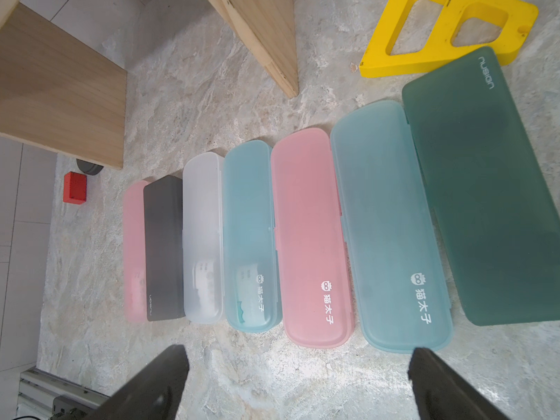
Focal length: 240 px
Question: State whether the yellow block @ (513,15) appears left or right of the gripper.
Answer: That's right.

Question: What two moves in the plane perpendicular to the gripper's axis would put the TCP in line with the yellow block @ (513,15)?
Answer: Aligning the claw with the yellow block @ (513,15) in the gripper's own frame takes 176 mm right and 143 mm up.

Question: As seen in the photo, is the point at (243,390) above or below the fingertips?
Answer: The point at (243,390) appears below the fingertips in the photo.

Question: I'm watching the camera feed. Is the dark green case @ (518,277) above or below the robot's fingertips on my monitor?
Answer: The dark green case @ (518,277) appears above the robot's fingertips in the photo.

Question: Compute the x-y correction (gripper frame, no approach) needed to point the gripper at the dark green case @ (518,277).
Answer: The alignment correction needed for the dark green case @ (518,277) in the gripper's frame is 158 mm right and 21 mm down.

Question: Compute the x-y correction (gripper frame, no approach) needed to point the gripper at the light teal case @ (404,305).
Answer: The alignment correction needed for the light teal case @ (404,305) in the end effector's frame is 91 mm right and 64 mm down.

